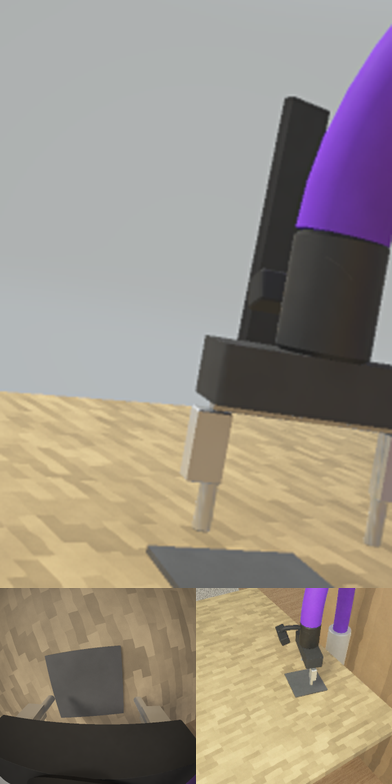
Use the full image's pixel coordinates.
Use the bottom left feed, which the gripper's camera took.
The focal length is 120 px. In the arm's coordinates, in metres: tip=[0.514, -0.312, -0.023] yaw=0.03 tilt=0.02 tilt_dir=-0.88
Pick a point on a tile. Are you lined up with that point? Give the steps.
Tile: at (87, 681)
Spot straight below the gripper: (94, 688)
Offset right in the picture ≈ -0.011 m
Offset up in the picture ≈ 0.011 m
Picture right, in the arm's axes = (cos(yaw), sin(yaw)) = (cos(0.03), sin(0.03)) = (1.000, 0.030)
Picture up, in the arm's axes = (-sin(yaw), cos(yaw)) = (-0.030, 1.000)
Move = offset right * picture right + offset up * picture up = -0.011 * (1.000, 0.030) + 0.011 * (-0.030, 1.000) = (-0.011, 0.011) m
Goal = tip + move = (0.514, -0.312) + (-0.011, 0.011) = (0.503, -0.301) m
Length of the move = sqrt((-0.011)^2 + 0.011^2) = 0.016 m
Lined up (within 0.02 m)? 0.016 < 0.02, so yes
